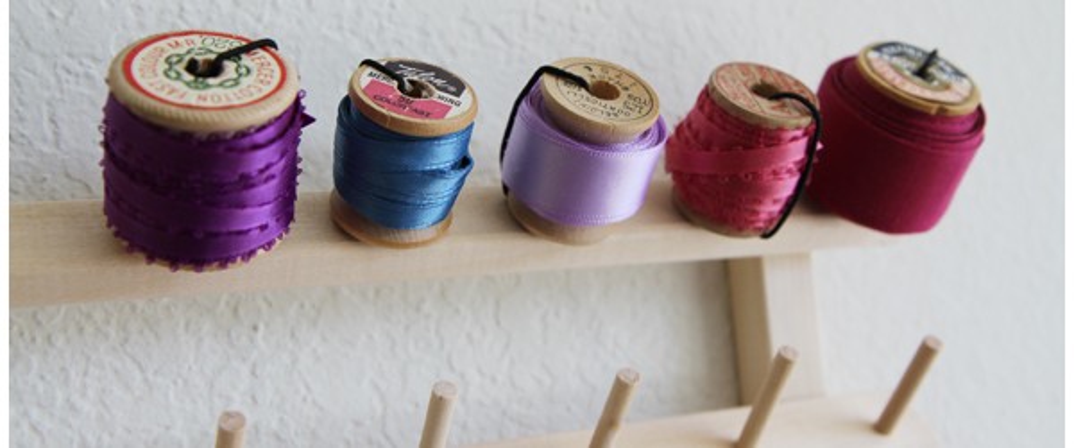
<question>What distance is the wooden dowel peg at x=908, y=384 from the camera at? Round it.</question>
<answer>Approximately 35 cm.</answer>
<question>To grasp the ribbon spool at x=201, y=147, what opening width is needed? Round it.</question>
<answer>Approximately 3 cm.</answer>
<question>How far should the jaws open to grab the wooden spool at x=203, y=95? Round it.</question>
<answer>Approximately 3 cm.</answer>
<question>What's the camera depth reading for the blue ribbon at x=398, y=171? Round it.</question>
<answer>Approximately 28 cm.</answer>
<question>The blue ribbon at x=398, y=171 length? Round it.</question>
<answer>Approximately 2 cm.</answer>
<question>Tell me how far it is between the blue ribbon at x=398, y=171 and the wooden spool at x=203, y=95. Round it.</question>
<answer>Approximately 4 cm.</answer>
